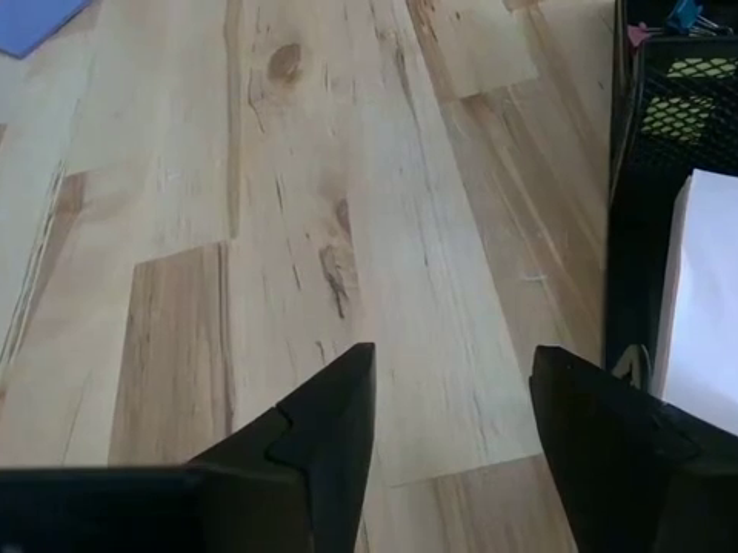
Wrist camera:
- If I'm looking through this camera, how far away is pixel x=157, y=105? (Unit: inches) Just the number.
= 10.2
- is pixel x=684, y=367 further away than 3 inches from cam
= yep
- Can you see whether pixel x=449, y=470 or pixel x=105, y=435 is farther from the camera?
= pixel x=105, y=435
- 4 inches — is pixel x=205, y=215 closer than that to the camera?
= nope
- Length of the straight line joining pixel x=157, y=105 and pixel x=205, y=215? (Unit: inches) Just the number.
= 3.4
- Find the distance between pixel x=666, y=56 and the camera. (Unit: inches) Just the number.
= 4.8
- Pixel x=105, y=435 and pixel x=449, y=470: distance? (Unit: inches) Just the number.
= 4.4
